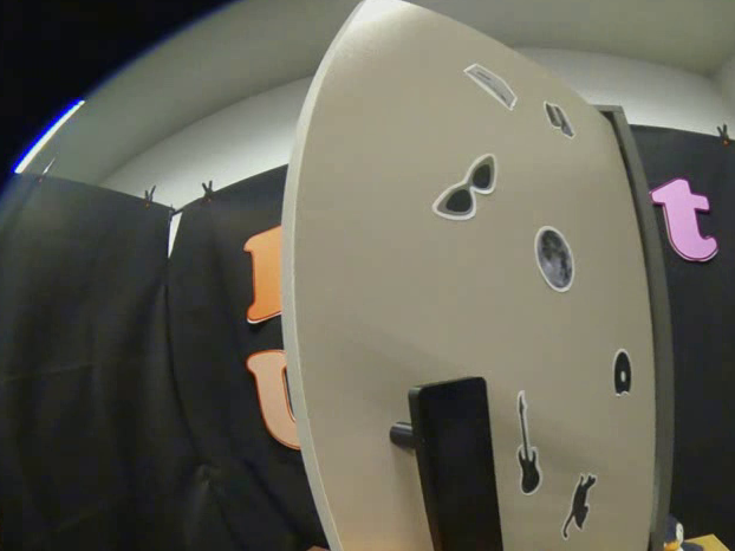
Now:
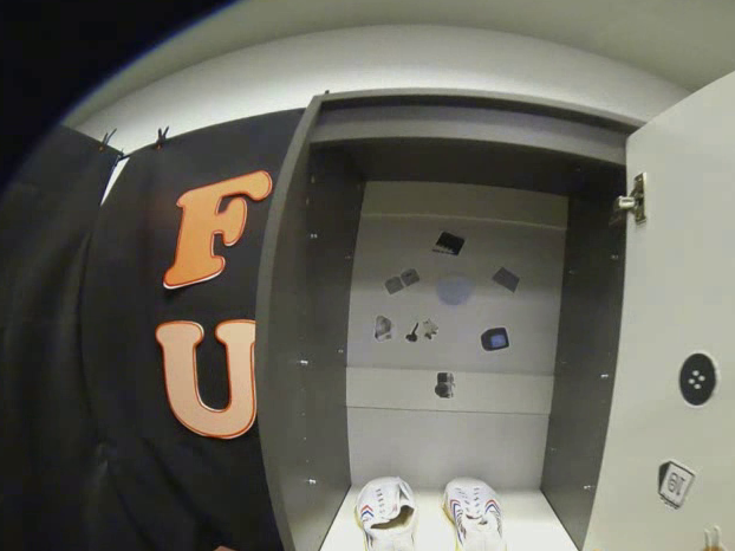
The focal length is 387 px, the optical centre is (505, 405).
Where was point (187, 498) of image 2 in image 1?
[286, 503]
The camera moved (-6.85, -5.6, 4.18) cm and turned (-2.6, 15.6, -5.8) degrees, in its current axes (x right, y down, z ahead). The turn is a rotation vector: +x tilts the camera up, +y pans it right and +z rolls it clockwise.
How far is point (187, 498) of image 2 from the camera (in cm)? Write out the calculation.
Same point in image 1: (286, 503)
Lens distortion: too large to triangulate
Depth ≈ 61.1 cm
